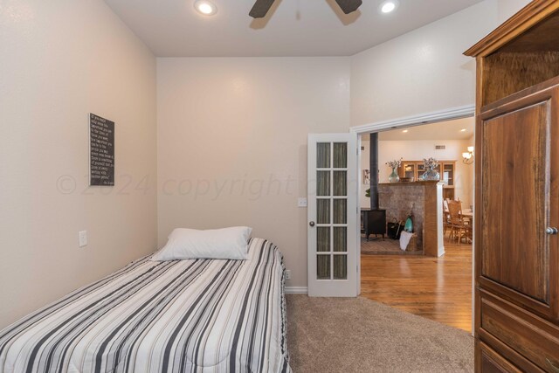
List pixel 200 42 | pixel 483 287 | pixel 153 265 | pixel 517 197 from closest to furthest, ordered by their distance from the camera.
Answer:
pixel 517 197 < pixel 483 287 < pixel 153 265 < pixel 200 42

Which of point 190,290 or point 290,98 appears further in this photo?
point 290,98

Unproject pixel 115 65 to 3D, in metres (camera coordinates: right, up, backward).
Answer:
(-1.50, 1.10, -2.16)

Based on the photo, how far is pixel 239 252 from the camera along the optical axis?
88.7 inches

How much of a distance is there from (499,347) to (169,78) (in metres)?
3.77

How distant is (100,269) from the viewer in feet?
6.43

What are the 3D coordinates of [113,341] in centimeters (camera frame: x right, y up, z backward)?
(-76, -71, -108)

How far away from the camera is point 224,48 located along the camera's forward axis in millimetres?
2732

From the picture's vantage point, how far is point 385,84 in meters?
2.68

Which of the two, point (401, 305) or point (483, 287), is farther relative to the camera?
point (401, 305)

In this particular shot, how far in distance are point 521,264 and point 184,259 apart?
239 centimetres

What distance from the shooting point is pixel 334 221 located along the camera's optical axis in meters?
2.89

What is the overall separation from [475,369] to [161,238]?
3114mm

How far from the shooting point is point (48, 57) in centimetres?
153

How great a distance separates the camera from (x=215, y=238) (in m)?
2.34

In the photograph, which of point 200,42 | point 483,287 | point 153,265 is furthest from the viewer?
point 200,42

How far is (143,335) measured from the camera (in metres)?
1.11

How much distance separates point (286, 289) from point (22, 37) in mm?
3141

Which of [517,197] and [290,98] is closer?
[517,197]

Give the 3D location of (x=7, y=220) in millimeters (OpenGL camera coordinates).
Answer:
(-1500, -188, -1302)

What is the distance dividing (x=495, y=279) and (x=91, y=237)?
108 inches

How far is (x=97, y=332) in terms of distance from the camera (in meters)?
1.13

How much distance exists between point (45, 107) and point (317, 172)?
7.90 ft
